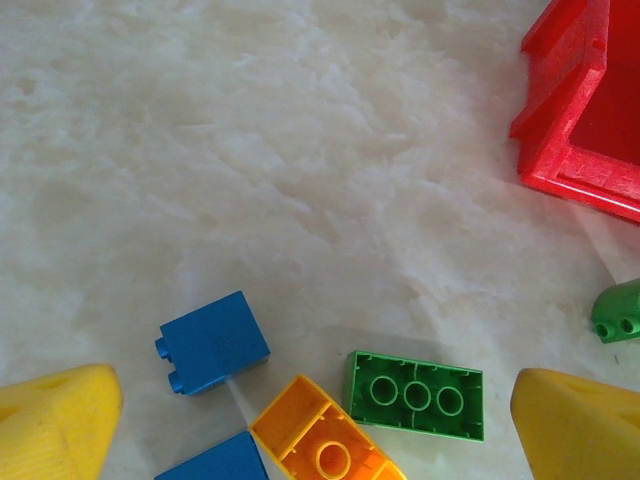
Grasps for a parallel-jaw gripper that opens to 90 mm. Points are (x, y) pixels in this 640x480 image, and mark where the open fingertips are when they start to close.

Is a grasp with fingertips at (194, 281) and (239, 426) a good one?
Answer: Yes

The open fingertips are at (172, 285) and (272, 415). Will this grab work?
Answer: Yes

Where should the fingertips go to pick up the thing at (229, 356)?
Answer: [[194, 300], [239, 403]]

